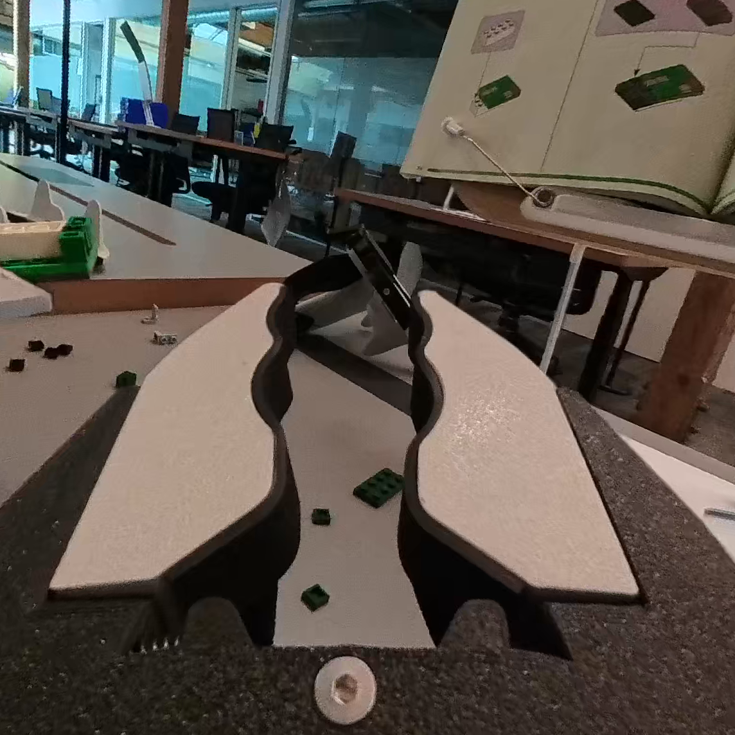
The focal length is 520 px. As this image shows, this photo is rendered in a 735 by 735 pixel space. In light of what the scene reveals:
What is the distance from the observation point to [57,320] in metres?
0.411

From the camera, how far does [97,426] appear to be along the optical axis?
0.083 m

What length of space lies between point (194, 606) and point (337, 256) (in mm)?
425

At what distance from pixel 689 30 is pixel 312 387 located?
0.312 meters

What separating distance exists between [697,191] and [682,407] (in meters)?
2.235

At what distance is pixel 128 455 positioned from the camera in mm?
79

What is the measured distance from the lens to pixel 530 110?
1.000 ft

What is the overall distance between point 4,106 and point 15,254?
5.822 metres

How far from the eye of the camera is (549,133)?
0.296 metres

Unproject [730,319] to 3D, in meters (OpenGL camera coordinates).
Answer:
(1.410, 0.199, -2.062)

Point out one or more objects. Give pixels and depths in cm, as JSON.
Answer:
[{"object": "dark green plate", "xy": [378, 487], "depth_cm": 28.4}, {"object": "instruction book", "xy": [669, 50], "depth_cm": 26.5}]

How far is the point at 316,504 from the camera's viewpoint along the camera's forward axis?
267 mm

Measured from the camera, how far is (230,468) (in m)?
0.078

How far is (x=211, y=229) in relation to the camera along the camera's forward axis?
814 mm

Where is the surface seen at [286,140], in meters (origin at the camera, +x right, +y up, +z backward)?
(-0.595, 1.648, -3.593)
